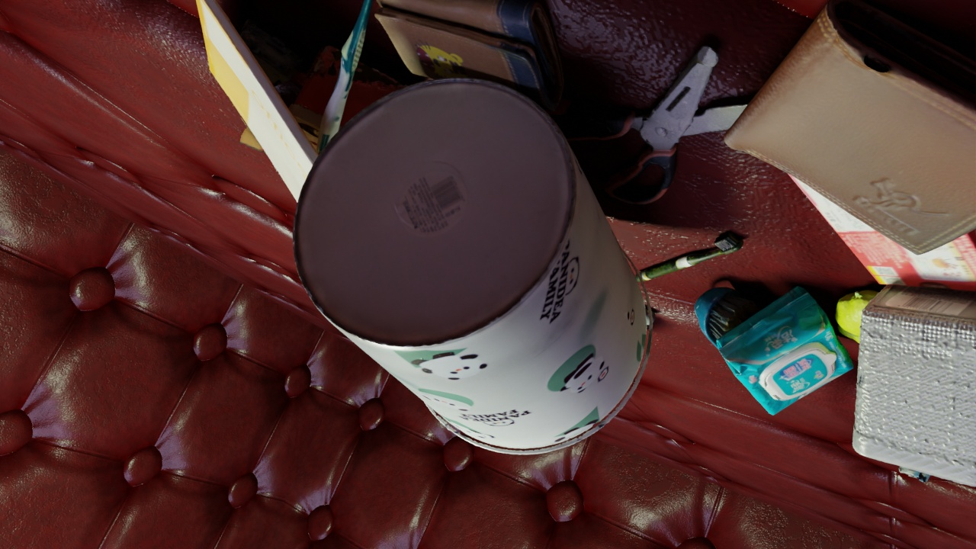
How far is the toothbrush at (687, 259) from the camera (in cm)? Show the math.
Edges: (638, 273), (743, 237)
True span parallel to the image plane: about 10.5 cm
Apparent span = sqrt((743 - 638)^2 + (273 - 237)^2) = 111 px
Focal length: about 700 px
Distance from the camera = focal length * true span / apparent span = 700 * 10.5 / 111 = 66.2 cm
